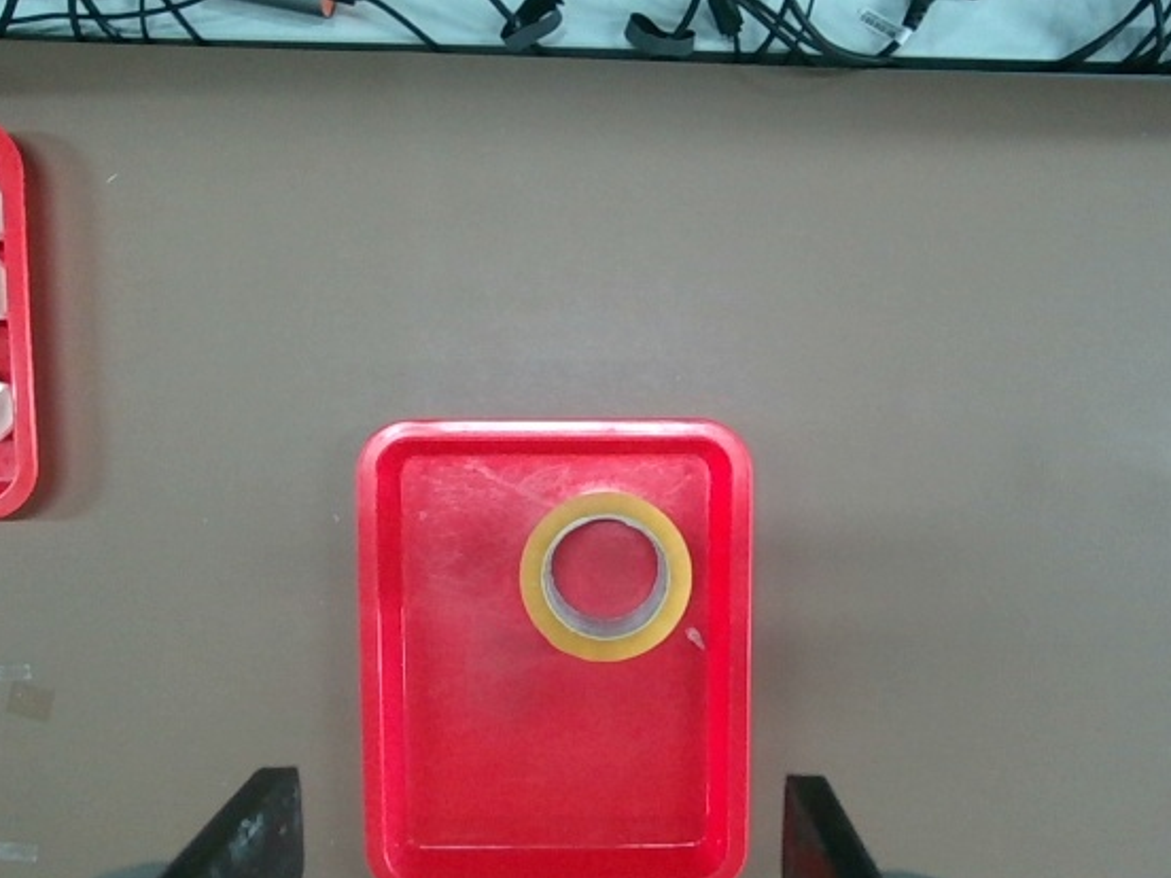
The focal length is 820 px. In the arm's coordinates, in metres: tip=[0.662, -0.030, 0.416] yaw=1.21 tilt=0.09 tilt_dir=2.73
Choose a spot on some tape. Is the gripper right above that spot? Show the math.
Tape: at (595, 639)
Going straight down, the gripper lands at: (580, 563)
Error right in the picture ≈ 0.010 m
Error up in the picture ≈ -0.044 m
Picture right, in the arm's axes = (cos(yaw), sin(yaw)) = (cos(1.21), sin(1.21)) = (0.353, 0.936)
Picture up, in the arm's axes = (-sin(yaw), cos(yaw)) = (-0.936, 0.353)
Move = error right * picture right + error up * picture up = 0.010 * (0.353, 0.936) + (-0.044) * (-0.936, 0.353) = (0.045, -0.006) m
Goal = tip + move = (0.662, -0.030) + (0.045, -0.006) = (0.707, -0.036) m
Length of the move = sqrt(0.045^2 + (-0.006)^2) = 0.045 m
Lined up (within 0.02 m)? 0.045 >= 0.02, so no
